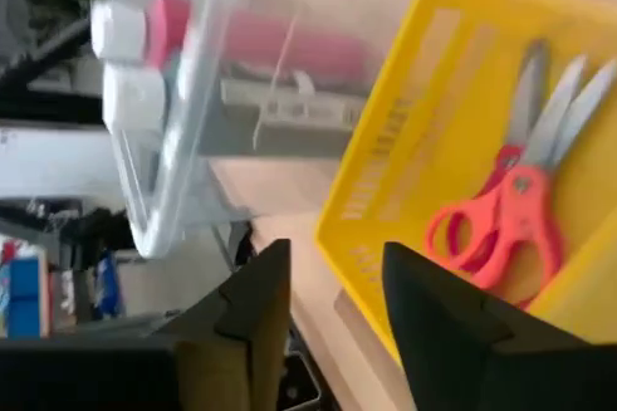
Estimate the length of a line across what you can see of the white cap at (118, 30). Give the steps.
Physical size ≈ 2.9 cm
Edge pixels: (91, 29), (146, 33)
Size in pixels = √((146 − 91)² + (33 − 29)²) = 55 px
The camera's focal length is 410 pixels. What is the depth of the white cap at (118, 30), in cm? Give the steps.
Depth = focal length × physical size ÷ size in pixels = 410 × 2.9 ÷ 55 = 21.6 cm
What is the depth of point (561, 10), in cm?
12.6
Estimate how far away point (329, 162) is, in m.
0.23
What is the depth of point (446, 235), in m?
0.22
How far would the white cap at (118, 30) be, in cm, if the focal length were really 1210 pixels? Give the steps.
Depth = focal length × physical size ÷ size in pixels = 1210 × 2.9 ÷ 55 = 63.8 cm
